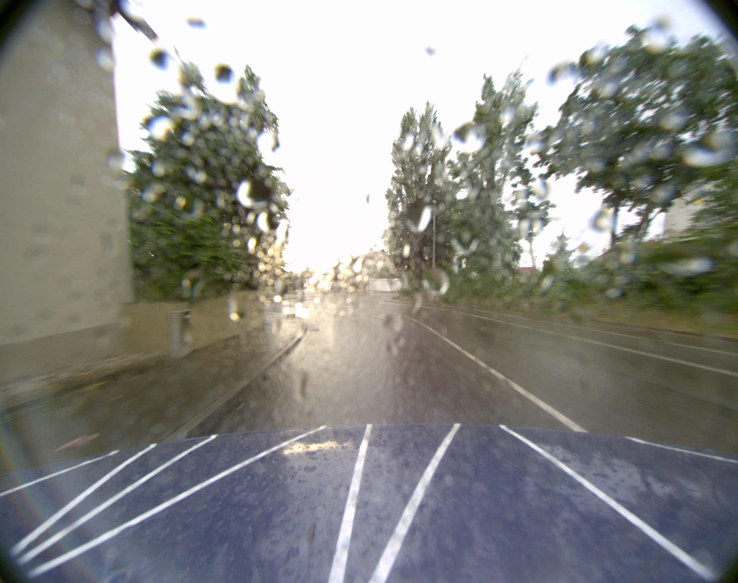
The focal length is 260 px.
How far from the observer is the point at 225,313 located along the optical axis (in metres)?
8.51

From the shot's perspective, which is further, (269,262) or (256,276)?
(256,276)

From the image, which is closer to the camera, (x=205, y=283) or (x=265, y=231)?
(x=205, y=283)

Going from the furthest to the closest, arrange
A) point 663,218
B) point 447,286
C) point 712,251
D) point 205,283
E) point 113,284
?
point 663,218, point 447,286, point 712,251, point 205,283, point 113,284

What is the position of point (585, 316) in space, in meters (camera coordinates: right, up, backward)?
(8.61, -0.90, -10.37)

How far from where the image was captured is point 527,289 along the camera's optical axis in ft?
49.1

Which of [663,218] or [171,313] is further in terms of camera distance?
[663,218]

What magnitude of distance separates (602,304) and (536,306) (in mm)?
2667

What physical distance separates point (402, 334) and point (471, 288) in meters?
13.1

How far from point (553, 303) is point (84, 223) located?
16221mm

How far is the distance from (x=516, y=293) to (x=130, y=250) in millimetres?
17087

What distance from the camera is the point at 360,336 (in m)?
9.51

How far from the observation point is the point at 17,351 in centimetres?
406

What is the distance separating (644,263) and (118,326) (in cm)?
1618

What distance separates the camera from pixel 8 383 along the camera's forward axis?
395 centimetres

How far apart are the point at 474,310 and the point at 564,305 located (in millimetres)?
5048

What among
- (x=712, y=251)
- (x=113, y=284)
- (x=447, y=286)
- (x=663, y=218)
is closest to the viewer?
(x=113, y=284)

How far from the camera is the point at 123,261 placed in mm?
5883

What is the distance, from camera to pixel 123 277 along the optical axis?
5913 mm

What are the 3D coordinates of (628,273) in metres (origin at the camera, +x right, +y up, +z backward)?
(9.92, 0.81, -9.97)

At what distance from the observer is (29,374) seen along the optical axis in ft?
13.8

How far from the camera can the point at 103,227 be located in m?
5.45

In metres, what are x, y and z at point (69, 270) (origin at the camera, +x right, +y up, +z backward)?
(-5.56, 0.44, -4.79)
